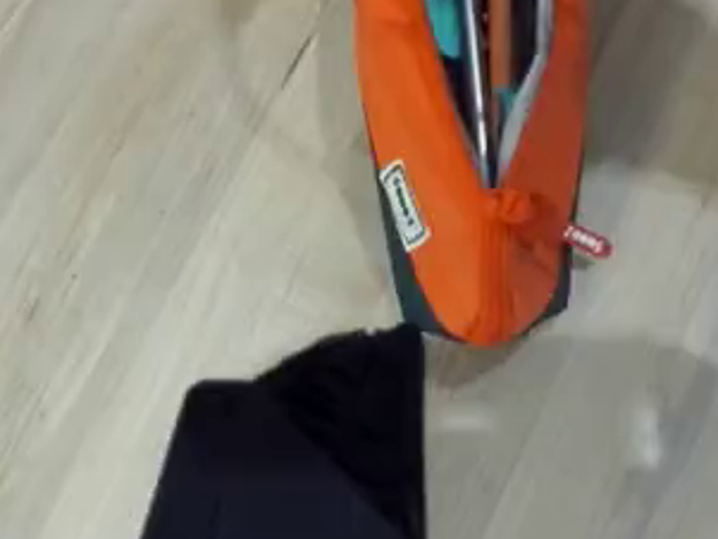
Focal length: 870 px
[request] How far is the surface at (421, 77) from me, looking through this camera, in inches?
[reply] Somewhere near 13.1 in.
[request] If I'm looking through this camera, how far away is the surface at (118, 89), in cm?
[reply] It's 44.7 cm away.
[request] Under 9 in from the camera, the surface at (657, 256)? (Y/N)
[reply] N.
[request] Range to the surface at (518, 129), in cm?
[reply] Estimated at 32.8 cm.
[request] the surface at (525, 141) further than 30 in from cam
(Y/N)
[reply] N.
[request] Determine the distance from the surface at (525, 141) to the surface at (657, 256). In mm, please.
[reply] I'd say 114 mm.
